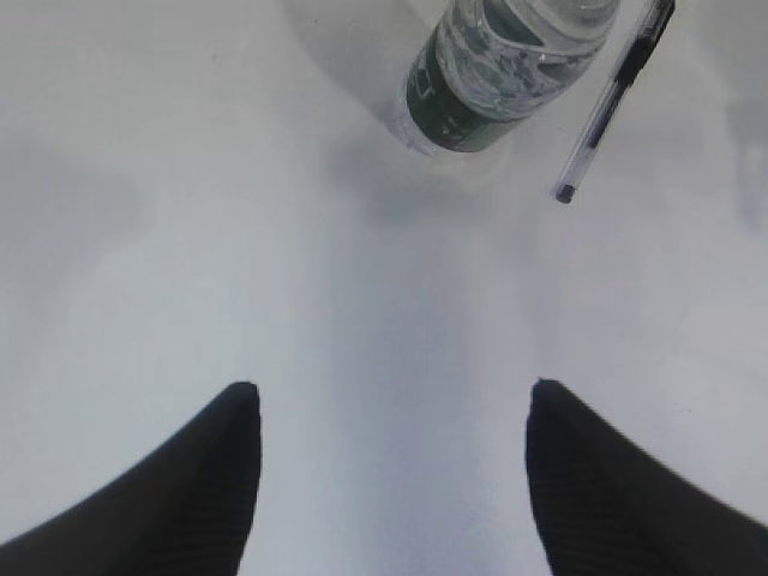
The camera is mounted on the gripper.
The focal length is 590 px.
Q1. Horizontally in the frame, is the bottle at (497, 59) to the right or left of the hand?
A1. right

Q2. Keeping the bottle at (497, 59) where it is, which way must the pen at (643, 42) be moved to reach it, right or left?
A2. left

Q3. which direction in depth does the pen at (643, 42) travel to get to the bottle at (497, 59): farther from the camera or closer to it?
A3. closer

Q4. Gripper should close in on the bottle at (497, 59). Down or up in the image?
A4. up

